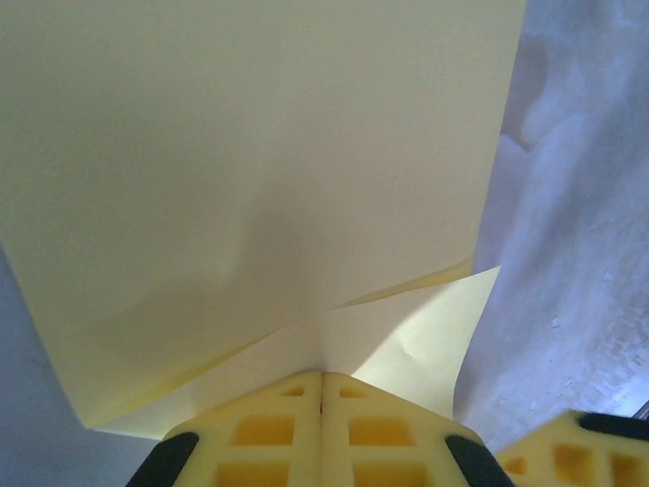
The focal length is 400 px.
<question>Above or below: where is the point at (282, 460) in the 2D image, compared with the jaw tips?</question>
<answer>Below.</answer>
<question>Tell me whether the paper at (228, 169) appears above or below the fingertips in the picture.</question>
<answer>Above.</answer>
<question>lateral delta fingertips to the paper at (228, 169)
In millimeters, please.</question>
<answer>15 mm to the left.</answer>
